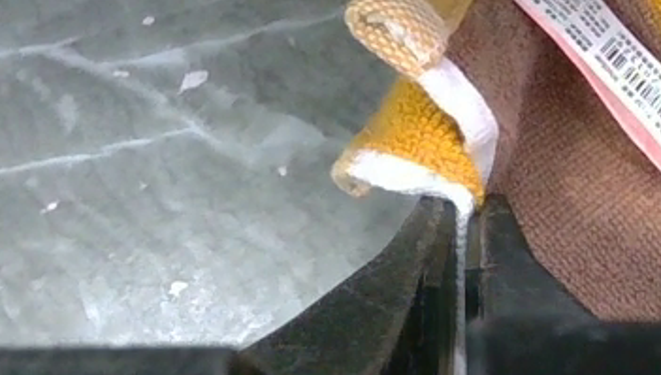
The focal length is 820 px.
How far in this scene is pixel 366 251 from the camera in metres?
0.190

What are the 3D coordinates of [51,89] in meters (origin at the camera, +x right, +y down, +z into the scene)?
(-0.067, -0.025, 0.218)

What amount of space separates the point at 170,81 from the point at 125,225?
0.035 metres

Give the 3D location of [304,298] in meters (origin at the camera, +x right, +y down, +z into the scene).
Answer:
(-0.005, 0.025, 0.193)

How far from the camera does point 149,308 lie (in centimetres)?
20.4

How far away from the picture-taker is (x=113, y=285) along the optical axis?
0.207 meters

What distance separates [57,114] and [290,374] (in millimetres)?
162

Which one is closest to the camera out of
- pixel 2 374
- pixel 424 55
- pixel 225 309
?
pixel 2 374

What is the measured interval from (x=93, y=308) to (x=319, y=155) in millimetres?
63

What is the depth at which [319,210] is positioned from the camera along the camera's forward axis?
19.4cm

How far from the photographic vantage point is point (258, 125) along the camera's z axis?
201 mm

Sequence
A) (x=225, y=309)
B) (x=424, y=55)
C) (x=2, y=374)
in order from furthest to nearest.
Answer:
(x=225, y=309) → (x=424, y=55) → (x=2, y=374)

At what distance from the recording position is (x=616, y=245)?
0.165 metres

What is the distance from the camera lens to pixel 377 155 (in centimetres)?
13.6

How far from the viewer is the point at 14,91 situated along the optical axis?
221 millimetres

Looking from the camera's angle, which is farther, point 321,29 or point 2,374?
point 321,29

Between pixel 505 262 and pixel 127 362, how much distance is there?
71 mm

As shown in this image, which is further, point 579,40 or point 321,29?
point 321,29

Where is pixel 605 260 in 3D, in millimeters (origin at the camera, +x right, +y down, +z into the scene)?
(57, 16, 166)

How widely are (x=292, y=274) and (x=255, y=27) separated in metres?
0.060

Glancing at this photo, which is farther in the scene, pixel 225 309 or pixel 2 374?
pixel 225 309

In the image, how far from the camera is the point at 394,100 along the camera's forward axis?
0.463 ft

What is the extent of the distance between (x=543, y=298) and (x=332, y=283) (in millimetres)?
104
